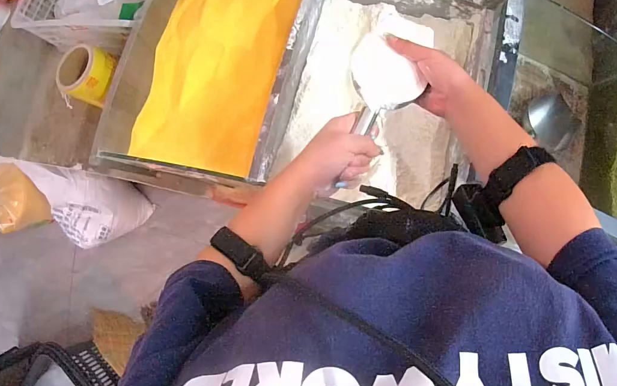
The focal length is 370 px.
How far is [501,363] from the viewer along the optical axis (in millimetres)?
154

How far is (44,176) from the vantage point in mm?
1161

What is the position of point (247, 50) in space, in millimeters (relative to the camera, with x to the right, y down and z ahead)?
(-109, -261, 630)

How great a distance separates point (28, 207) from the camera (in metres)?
1.169

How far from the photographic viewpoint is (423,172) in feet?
1.999

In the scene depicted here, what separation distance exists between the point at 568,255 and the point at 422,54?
0.254m

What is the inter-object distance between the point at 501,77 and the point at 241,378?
0.524 meters

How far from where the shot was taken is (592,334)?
0.156m

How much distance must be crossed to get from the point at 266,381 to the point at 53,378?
1.432m

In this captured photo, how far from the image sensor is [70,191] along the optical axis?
3.865ft

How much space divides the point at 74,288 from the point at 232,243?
150.2cm

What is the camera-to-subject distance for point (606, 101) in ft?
1.984

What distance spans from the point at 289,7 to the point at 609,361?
0.665 meters

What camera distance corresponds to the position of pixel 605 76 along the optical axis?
611 mm

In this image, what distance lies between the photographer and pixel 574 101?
661 mm

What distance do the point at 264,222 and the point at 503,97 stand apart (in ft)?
1.282

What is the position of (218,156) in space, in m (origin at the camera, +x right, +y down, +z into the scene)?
(-0.151, -0.064, 0.611)

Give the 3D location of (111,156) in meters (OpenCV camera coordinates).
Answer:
(-0.334, -0.077, 0.568)
